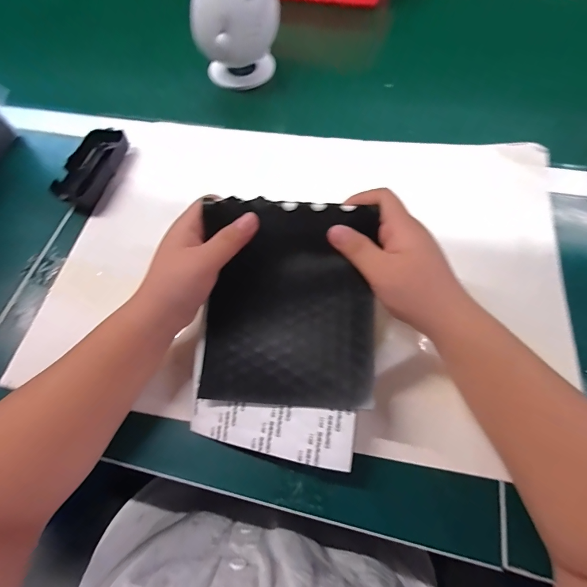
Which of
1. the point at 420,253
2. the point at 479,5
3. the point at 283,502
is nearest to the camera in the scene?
the point at 420,253

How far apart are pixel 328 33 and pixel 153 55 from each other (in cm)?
68.0

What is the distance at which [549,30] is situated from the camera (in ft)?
2.000

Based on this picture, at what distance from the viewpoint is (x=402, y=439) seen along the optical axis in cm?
26.5

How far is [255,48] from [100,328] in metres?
0.421

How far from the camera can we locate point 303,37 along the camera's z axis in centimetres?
56.8

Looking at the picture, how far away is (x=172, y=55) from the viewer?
3.375ft

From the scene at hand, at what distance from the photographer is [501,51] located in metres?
0.642

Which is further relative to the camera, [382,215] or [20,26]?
[20,26]

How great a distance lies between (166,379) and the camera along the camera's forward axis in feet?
0.958

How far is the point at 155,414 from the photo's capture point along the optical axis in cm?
28.5

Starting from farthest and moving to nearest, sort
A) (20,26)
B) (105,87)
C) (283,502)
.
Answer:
(105,87) > (20,26) > (283,502)

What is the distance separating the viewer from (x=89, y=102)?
3.167ft

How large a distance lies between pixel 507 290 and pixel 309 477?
251mm

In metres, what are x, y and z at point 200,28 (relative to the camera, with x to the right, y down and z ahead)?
(-0.111, -0.316, 0.399)

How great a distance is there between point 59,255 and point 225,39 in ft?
1.078

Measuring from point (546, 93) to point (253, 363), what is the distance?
800mm

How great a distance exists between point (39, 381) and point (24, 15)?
85.8 centimetres

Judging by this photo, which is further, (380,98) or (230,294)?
(380,98)

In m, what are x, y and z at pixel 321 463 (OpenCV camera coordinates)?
(0.019, 0.120, 0.235)

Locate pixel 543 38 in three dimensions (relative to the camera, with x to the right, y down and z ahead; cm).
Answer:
(46.3, -47.1, 61.9)

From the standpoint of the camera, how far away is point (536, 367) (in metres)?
0.219

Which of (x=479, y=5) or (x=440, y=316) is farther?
(x=479, y=5)
